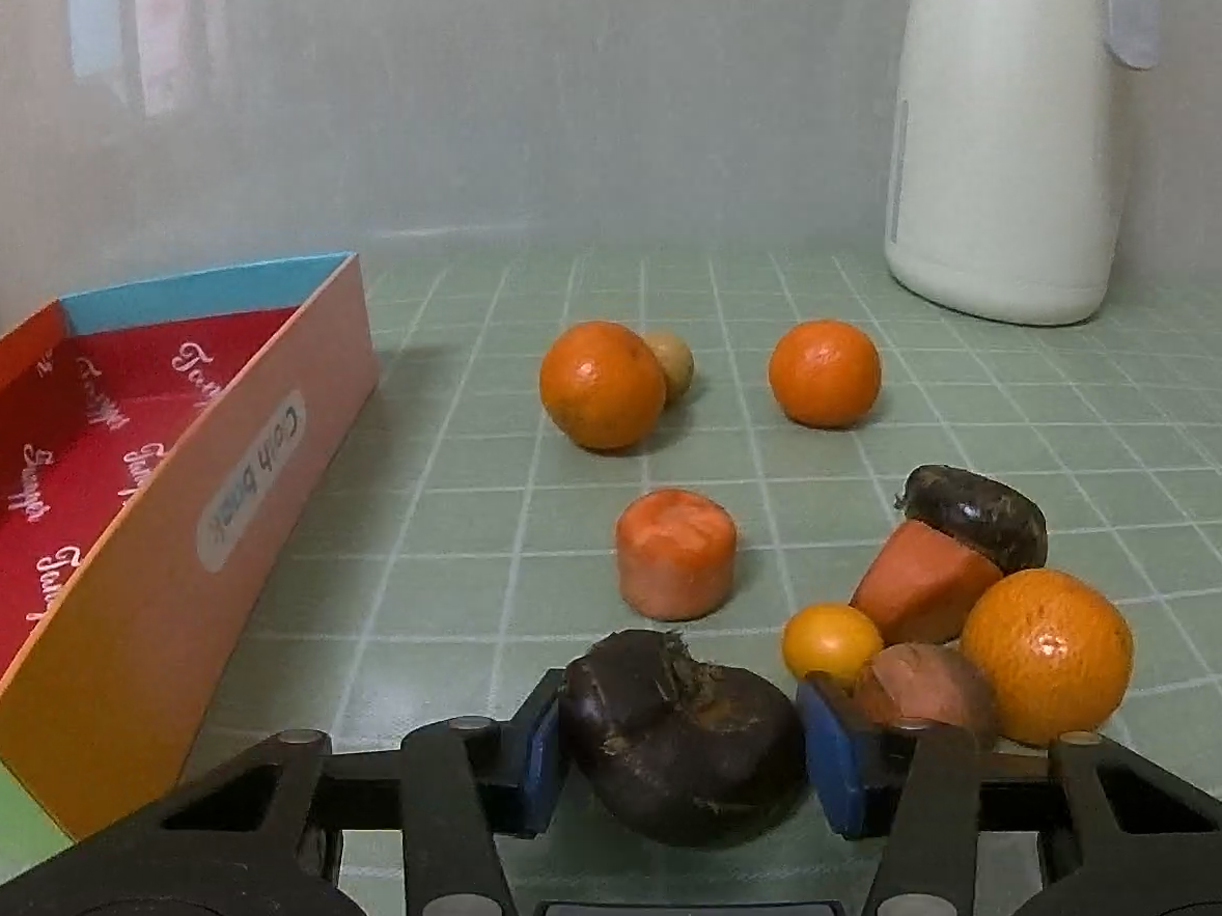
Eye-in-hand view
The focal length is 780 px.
### With one ping from a sonar on the camera, would it pick up the echo off the small tan fruit at (676, 375) after the one off the dark fruit at (688, 749)?
yes

### Leaving out the nearer of the small tan fruit at (676, 375) and the dark fruit at (688, 749) to the camera, is the dark fruit at (688, 749) the one left?
no

### If y coordinates were measured upward from the bottom edge of the photo, which of the dark fruit at (688, 749) or the small tan fruit at (676, 375) would have the smaller y?
the dark fruit

### Turning the image 90 degrees counterclockwise, in which half would the colourful box at (77, 520) land, top or bottom?
bottom

